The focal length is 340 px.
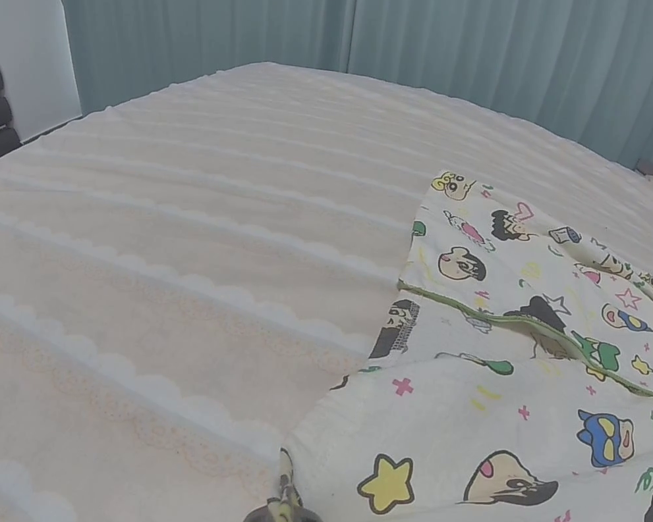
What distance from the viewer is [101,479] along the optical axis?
105 millimetres

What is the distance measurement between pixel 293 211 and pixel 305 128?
272 mm

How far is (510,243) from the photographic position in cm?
31.6

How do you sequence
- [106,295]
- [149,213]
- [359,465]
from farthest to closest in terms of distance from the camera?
1. [149,213]
2. [106,295]
3. [359,465]

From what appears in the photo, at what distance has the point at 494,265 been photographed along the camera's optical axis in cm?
27.8

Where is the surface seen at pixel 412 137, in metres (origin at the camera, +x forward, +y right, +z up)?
(0.572, 0.144, 0.208)

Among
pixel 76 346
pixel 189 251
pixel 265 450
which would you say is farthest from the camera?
pixel 189 251

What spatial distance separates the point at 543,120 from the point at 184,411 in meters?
1.668

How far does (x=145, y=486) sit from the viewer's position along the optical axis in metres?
0.108

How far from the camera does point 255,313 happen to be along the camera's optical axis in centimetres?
20.2

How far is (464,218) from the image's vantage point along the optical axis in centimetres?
34.3

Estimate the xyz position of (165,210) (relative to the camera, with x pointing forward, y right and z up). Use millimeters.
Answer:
(286, -141, 49)

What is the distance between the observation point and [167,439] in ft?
0.421

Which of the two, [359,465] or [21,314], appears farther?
[21,314]

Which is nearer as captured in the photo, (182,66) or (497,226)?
(497,226)

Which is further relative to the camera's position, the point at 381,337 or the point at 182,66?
the point at 182,66

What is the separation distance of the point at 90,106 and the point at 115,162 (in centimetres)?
201.7

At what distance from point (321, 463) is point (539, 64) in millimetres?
1642

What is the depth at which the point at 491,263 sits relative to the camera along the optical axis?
0.281 metres

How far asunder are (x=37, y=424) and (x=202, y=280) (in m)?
0.133

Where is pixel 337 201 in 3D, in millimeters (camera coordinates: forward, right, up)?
(335, 11, 57)

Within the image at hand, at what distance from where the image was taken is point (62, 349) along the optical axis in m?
0.156

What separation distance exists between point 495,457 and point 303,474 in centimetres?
8.2
